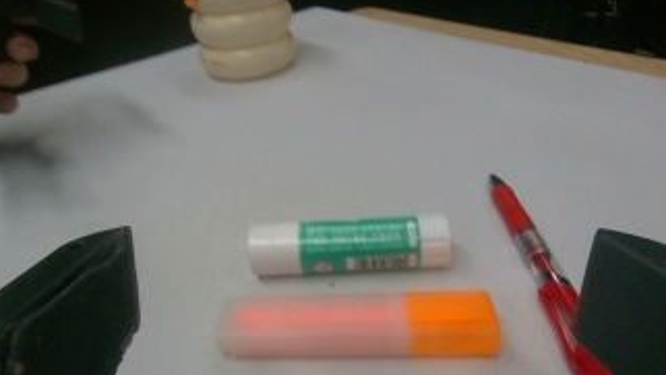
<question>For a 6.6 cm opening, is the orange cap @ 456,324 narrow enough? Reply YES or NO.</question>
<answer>YES.</answer>
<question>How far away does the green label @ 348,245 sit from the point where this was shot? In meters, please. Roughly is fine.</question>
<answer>It's 0.21 m away.</answer>
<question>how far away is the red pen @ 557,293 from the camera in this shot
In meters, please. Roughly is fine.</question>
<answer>Depth: 0.19 m.</answer>
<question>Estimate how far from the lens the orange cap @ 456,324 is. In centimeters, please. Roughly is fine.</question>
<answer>Roughly 17 cm from the viewpoint.</answer>
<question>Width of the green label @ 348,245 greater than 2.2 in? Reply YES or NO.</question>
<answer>NO.</answer>
